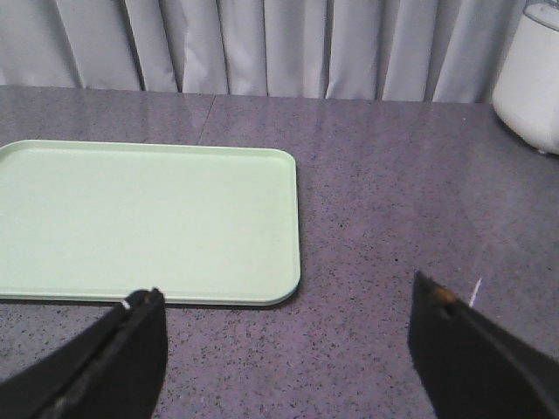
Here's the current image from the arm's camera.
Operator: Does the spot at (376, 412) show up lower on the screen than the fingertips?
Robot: yes
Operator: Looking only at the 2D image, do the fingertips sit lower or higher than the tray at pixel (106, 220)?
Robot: lower
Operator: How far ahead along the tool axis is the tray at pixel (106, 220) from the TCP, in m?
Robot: 0.318
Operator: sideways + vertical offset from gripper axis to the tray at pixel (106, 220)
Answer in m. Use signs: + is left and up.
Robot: [+0.184, -0.109]
